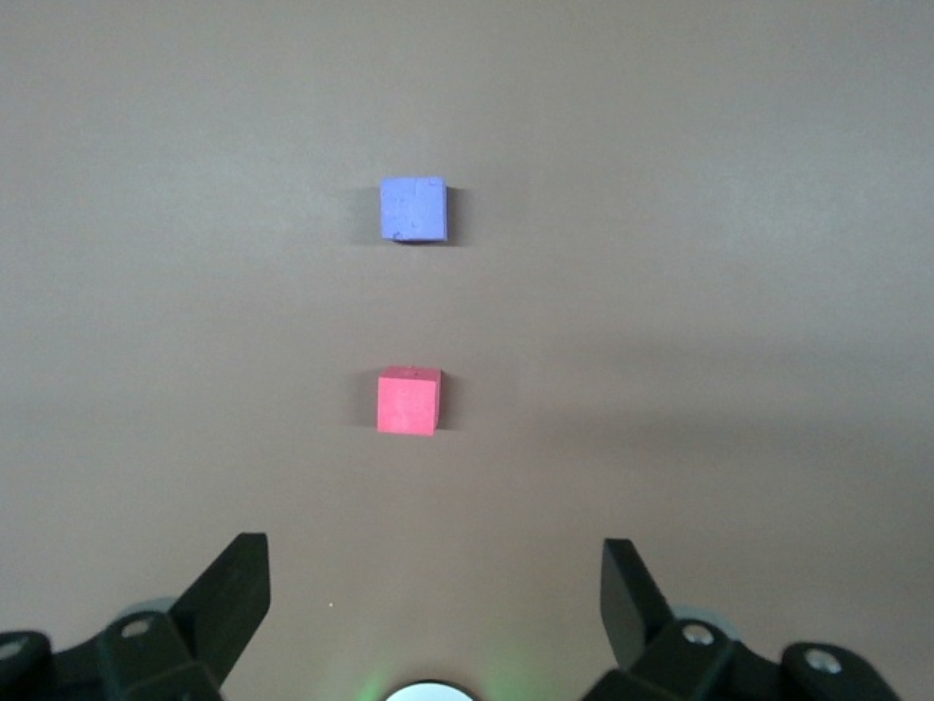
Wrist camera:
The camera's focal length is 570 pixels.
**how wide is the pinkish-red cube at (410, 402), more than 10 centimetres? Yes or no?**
no

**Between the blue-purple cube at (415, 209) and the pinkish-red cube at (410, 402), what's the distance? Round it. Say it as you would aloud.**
nineteen centimetres

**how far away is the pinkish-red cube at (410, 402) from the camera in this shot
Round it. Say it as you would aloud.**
fifty-nine centimetres

